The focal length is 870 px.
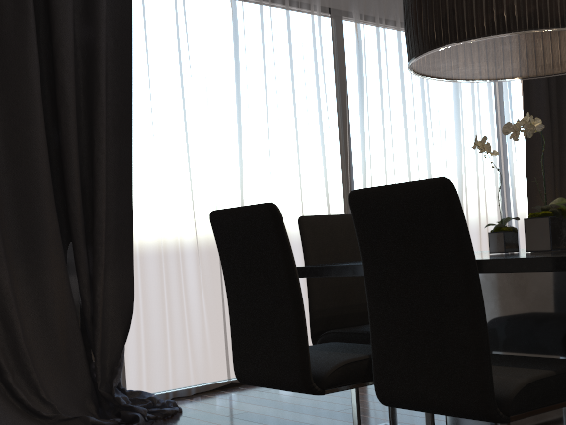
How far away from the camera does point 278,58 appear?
5.80m

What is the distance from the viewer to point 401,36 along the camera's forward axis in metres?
6.61

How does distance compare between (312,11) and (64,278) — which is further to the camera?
(312,11)

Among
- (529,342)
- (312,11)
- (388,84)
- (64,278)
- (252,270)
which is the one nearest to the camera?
(252,270)

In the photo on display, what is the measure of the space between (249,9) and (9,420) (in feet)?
9.66

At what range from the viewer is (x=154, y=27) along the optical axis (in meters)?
5.19

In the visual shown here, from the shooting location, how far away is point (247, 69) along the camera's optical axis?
5646mm

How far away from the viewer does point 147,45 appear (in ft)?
16.7

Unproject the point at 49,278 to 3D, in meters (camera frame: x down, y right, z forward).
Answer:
(0.33, -1.16, 4.46)

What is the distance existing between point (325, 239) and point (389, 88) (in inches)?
119

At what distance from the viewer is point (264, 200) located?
557 centimetres

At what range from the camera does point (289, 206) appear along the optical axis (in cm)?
575

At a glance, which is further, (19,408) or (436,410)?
(19,408)

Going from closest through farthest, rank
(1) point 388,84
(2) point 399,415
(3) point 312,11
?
(2) point 399,415 → (3) point 312,11 → (1) point 388,84

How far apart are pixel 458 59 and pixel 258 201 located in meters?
2.83

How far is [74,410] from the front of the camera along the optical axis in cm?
445

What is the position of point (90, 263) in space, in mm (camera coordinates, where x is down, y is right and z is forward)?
(273, -1016, 4712)

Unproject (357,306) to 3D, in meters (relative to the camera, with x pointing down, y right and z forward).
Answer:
(0.41, 0.32, 3.75)

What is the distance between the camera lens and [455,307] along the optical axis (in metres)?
1.95

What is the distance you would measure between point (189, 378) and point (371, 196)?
3.25 metres

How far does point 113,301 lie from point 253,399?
0.94 metres

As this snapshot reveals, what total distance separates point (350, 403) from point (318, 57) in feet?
8.35

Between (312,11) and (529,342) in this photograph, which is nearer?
(529,342)
